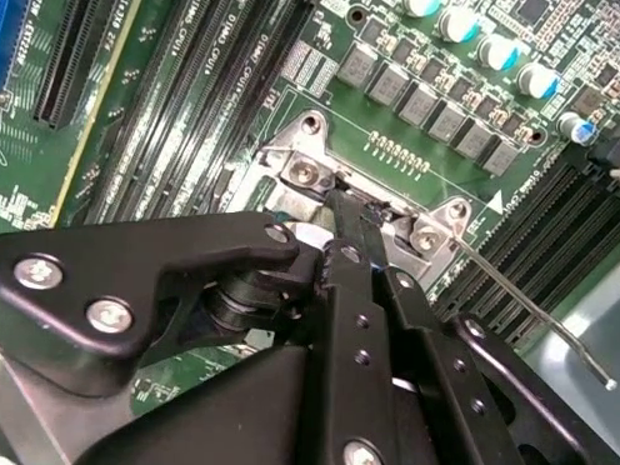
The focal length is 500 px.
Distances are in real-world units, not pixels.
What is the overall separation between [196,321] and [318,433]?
4.7cm

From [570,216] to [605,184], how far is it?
1.9cm

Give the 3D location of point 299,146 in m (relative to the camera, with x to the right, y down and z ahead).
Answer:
(-0.003, -0.026, 0.151)

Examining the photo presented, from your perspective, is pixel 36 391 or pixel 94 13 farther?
pixel 94 13

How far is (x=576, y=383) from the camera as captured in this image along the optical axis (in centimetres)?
17.1

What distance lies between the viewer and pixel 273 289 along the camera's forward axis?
0.108 m

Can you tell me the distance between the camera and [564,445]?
0.093 m

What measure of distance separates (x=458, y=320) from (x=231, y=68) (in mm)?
92

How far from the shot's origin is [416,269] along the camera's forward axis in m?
0.165

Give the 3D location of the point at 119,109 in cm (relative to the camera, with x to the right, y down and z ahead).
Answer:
(-5.1, -3.3, 13.4)

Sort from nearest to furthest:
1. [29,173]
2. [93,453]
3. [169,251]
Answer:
[93,453]
[169,251]
[29,173]

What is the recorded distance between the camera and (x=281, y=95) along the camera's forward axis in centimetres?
14.6

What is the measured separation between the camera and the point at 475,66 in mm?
143

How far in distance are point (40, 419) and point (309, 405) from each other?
0.036 m

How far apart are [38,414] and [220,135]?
0.103 m

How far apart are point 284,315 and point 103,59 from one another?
0.299 ft

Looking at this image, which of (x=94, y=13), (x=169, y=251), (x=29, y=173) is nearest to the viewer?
(x=169, y=251)

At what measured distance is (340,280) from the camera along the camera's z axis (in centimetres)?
10.6

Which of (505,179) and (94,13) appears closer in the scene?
(94,13)

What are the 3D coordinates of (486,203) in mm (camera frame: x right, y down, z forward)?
(58, -10, 162)

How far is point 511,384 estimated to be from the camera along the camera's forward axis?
104mm

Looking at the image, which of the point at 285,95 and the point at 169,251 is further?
the point at 285,95

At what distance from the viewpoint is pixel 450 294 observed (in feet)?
0.582
